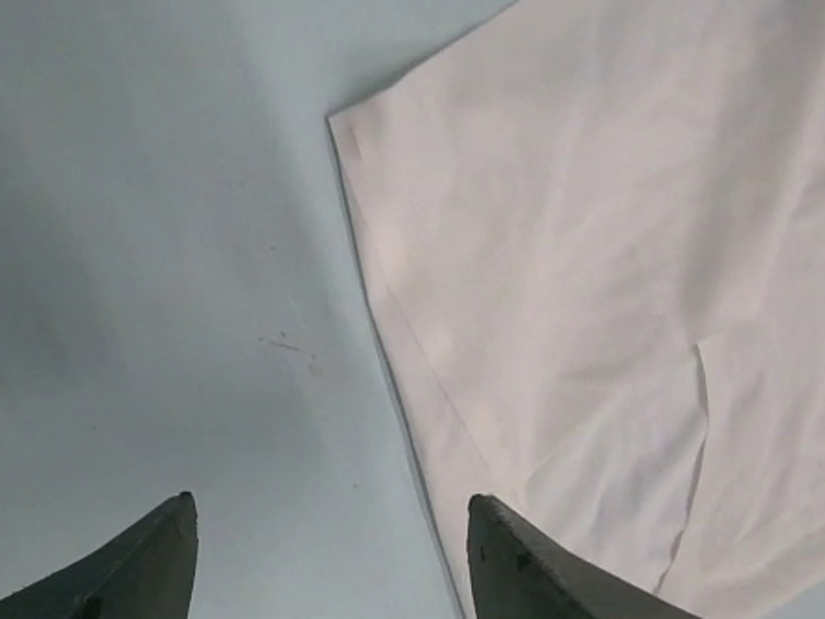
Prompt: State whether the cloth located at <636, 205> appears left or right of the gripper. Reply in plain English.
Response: With the gripper as reference, the cloth located at <636, 205> sits to the right.

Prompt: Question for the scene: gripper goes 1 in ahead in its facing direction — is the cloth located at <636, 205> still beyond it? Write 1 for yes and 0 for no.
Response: 1

